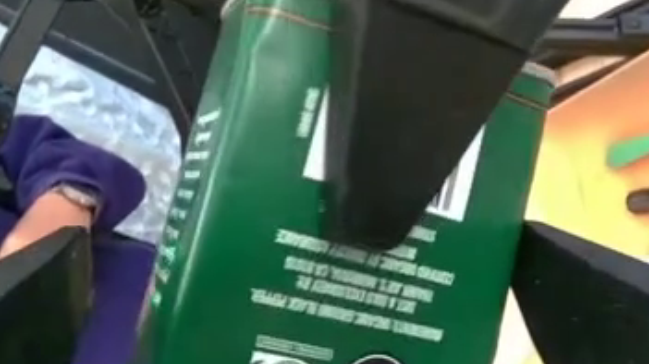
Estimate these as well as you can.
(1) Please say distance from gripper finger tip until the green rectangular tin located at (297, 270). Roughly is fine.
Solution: 0.02 m.
